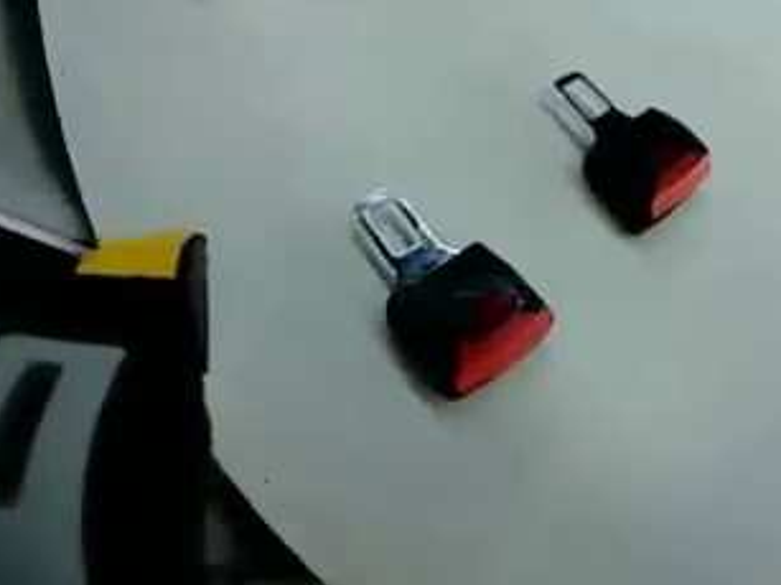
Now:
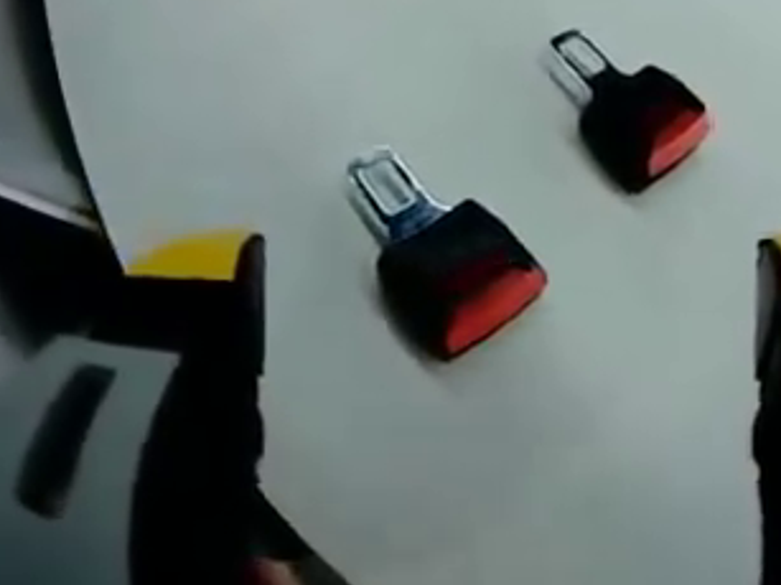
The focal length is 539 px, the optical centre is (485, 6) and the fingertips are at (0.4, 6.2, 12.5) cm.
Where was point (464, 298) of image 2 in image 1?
[473, 340]
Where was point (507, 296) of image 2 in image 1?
[515, 337]
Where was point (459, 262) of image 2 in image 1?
[468, 303]
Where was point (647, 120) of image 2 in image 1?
[650, 162]
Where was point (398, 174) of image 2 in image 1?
[404, 216]
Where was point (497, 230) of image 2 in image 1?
[505, 272]
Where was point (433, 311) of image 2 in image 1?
[442, 352]
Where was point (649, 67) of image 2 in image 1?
[652, 109]
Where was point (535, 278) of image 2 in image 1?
[543, 319]
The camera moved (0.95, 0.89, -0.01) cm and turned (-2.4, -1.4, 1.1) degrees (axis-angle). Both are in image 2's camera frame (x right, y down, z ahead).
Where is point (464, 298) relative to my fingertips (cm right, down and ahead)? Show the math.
Match in image 1: (473, 340)
Lens distortion: too large to triangulate
Estimated depth ~ 16.3 cm
Right of the camera ~ -0.7 cm
Down from the camera ~ 9.9 cm
From the fingertips = (right, down, depth) - fingertips = (-0.7, 9.9, 16.3) - (0.4, 6.2, 12.5) = (-1.1, 3.7, 3.8) cm
Would the fingertips close on that exact spot? no
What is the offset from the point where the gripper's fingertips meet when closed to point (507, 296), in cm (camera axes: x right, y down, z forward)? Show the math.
Match in image 1: (515, 337)
Lens distortion: too large to triangulate
Estimated depth ~ 17.1 cm
Right of the camera ~ 0.8 cm
Down from the camera ~ 10.3 cm
From the fingertips = (right, down, depth) - fingertips = (0.8, 10.3, 17.1) - (0.4, 6.2, 12.5) = (0.4, 4.1, 4.6) cm
Would the fingertips close on that exact spot? no
